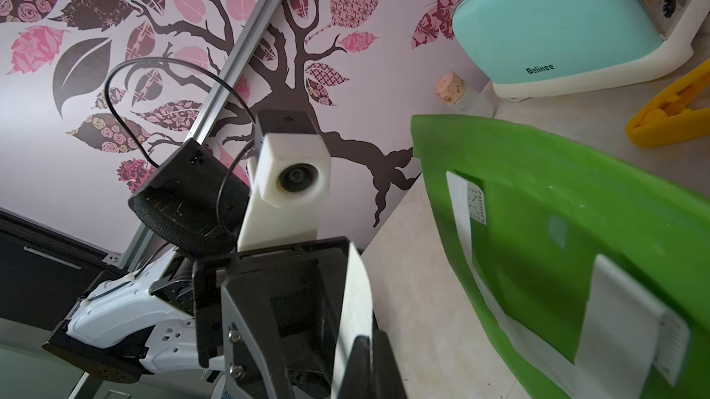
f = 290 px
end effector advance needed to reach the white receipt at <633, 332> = 0.9cm
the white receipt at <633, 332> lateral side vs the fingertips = Right
